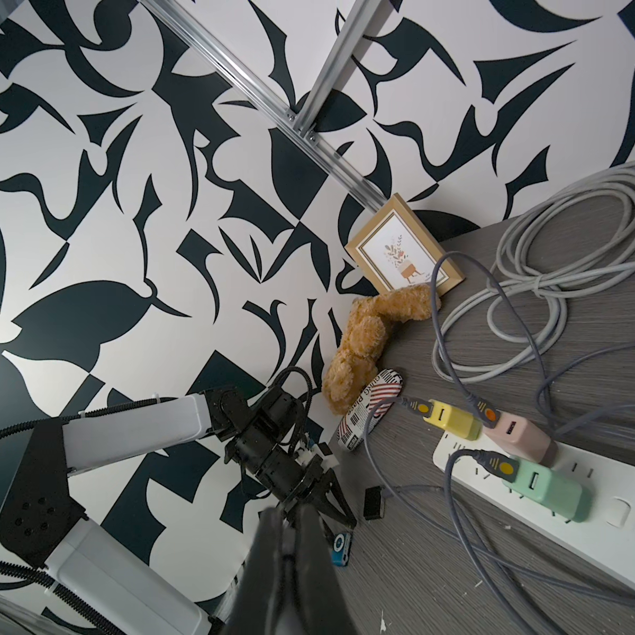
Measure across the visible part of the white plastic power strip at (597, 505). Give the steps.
Physical size ≈ 7.5 cm
Edge pixels: (570, 550), (623, 463)
Size in the image = sqrt((623 - 570)^2 + (550 - 463)^2) = 102 px
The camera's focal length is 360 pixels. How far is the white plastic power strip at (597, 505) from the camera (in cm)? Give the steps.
Depth = focal length * physical size / size in the image = 360 * 7.5 / 102 = 26.5 cm
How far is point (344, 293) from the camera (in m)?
0.825
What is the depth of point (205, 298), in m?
0.732
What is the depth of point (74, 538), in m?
0.380
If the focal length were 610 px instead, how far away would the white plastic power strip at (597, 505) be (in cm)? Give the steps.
Depth = focal length * physical size / size in the image = 610 * 7.5 / 102 = 44.9 cm
